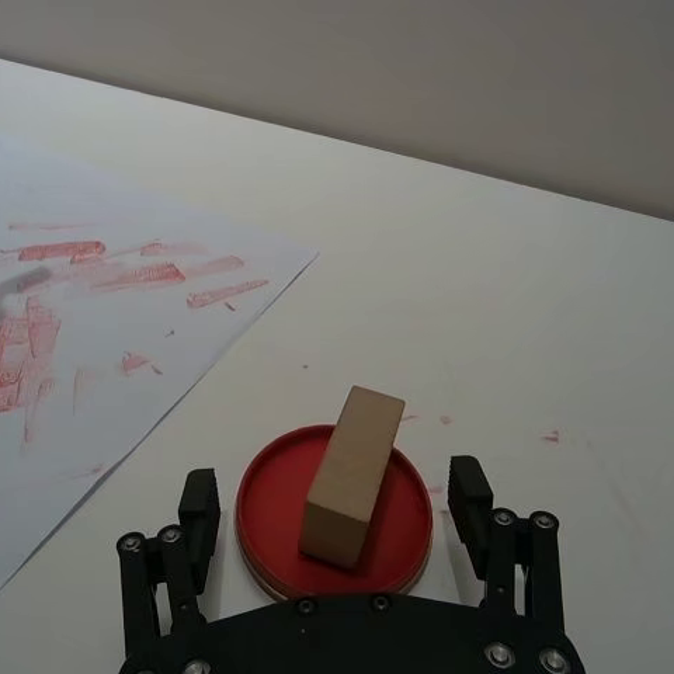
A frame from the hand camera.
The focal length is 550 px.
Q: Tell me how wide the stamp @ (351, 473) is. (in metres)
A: Just about 0.018 m.
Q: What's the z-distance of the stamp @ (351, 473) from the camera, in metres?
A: It's 0.149 m away.
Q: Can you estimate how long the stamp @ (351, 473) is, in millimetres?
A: Maybe 52 mm.
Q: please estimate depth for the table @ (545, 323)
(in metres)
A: It's 0.274 m away.
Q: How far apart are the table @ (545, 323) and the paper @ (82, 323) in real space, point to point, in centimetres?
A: 21.9 cm
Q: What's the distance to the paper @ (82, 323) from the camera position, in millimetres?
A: Maybe 241 mm.
